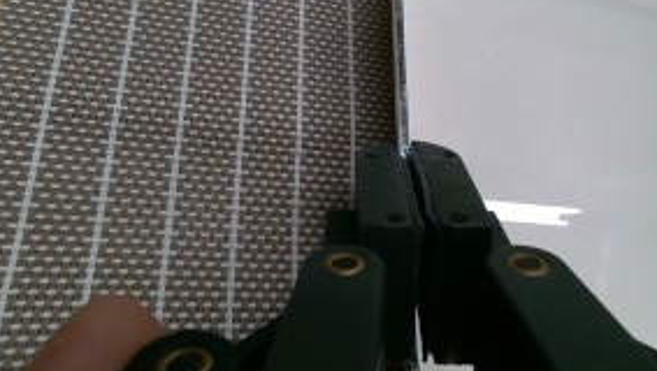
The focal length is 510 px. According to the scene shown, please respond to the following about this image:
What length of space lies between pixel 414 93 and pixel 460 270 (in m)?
0.054

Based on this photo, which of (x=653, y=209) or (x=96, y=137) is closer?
(x=96, y=137)

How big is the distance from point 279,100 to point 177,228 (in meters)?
0.036

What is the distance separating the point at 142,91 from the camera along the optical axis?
4.27 inches

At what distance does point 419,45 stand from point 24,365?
0.104m

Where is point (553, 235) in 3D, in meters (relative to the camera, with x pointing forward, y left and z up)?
(0.117, -0.053, -0.012)

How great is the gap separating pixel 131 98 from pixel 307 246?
0.159ft

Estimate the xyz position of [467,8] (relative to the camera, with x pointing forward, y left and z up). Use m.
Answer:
(0.132, -0.038, 0.048)

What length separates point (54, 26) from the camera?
0.352ft

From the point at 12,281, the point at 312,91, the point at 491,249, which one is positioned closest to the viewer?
the point at 491,249

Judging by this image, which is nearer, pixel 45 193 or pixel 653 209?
pixel 45 193

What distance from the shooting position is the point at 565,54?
14.0 centimetres

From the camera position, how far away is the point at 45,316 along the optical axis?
9.3cm

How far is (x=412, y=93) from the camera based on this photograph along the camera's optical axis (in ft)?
0.381

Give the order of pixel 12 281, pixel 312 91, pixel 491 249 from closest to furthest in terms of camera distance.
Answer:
pixel 491 249
pixel 12 281
pixel 312 91

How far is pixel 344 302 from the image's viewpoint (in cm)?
6.1

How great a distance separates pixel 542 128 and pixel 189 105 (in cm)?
8.7

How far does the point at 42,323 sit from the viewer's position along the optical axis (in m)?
0.093

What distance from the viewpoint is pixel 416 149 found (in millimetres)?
94

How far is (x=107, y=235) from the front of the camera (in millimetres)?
99

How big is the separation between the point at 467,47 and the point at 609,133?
48 millimetres

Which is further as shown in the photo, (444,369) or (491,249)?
(444,369)

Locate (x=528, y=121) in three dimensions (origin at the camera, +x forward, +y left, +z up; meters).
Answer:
(0.127, -0.052, 0.017)
